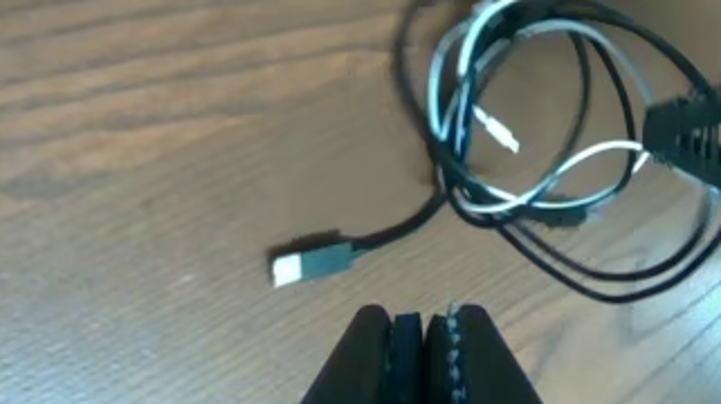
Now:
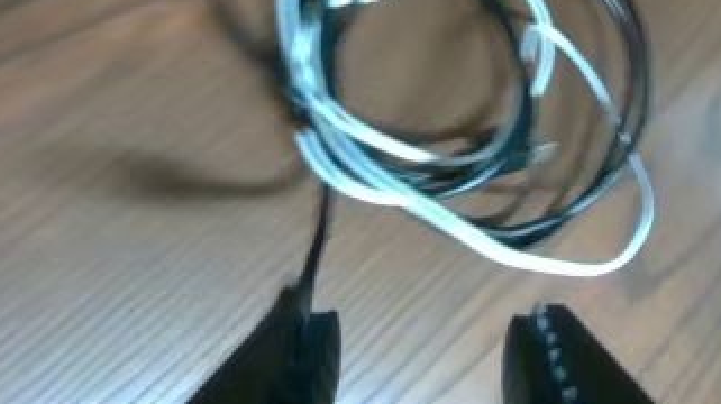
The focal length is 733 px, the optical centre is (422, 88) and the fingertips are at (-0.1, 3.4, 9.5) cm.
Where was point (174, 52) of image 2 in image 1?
[366, 84]
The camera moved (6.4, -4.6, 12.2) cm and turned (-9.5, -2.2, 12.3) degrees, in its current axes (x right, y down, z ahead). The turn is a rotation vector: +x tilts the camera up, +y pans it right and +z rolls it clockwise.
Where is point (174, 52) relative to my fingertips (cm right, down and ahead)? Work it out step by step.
In image 1: (366, 84)
Lens distortion: small
Without the rotation = (366, 84) rotated by (9.5, 2.2, -12.3) degrees = (381, -28)
Shift in x = 381 - 174 = 207 px
Pixels from centre = 381 - 422 = -41 px
Depth = (focal length * move right - pixels from centre * move ahead) / shift = (733 * 6.4 - (-41) * 12.2) / 207 = (4691.2 - (-500.2)) / 207 = 5191.4 / 207 = 25.1 cm
Right of the camera = (x - centre x) * depth / focal length = (174 - 422) * 25.1 / 733 = -8.5 cm
Down from the camera = (y - centre y) * depth / focal length = (52 - 88) * 25.1 / 733 = -1.2 cm
Offset = (right, down, depth) - fingertips = (-8.5, -1.2, 25.1) - (-0.1, 3.4, 9.5) = (-8.4, -4.6, 15.6) cm
Between the fingers? no
